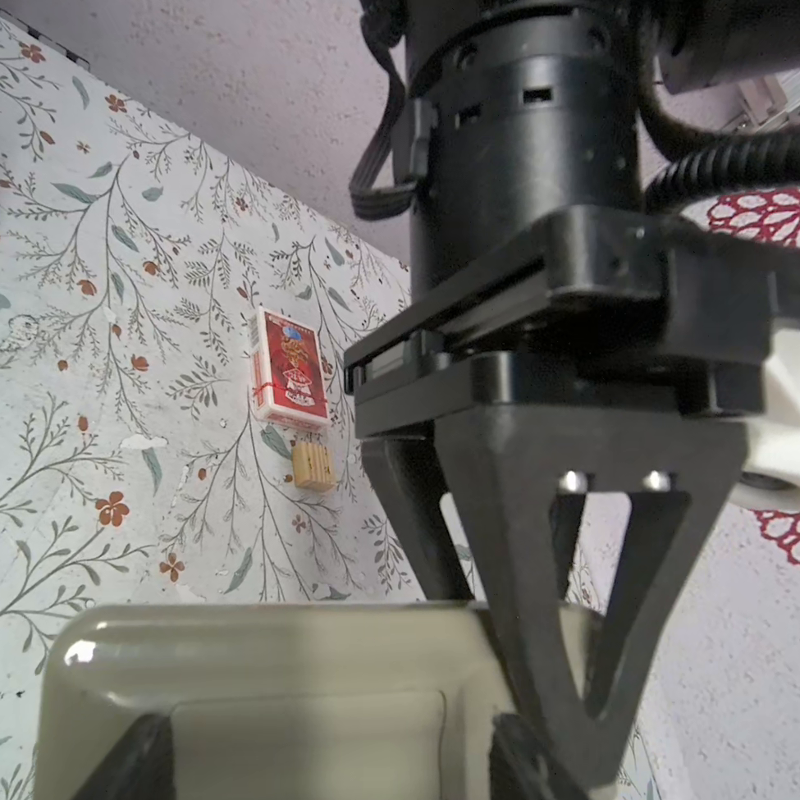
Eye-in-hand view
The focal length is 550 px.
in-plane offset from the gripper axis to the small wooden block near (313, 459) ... left by 10 mm / down by 119 mm
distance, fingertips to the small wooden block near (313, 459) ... 326 mm
